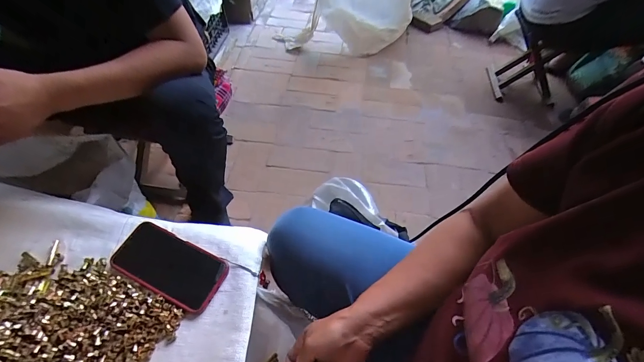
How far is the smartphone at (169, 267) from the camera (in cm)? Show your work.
Edges: (124, 241), (215, 294)
True size across the line of sight ≈ 15.8 cm
Size in pixels = sqrt((215 - 124)^2 + (294 - 241)^2) = 105 px
Focal length ≈ 310 px
Depth = focal length * true size / size in pixels = 310 * 15.8 / 105 = 46.6 cm
